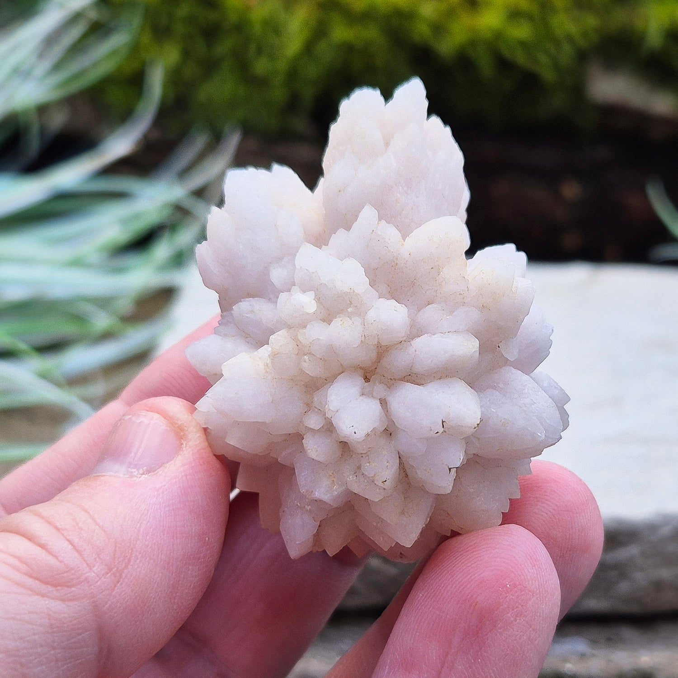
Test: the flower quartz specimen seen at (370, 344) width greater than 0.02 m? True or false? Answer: true
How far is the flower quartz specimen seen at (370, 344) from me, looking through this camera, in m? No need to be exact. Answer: 0.15 m
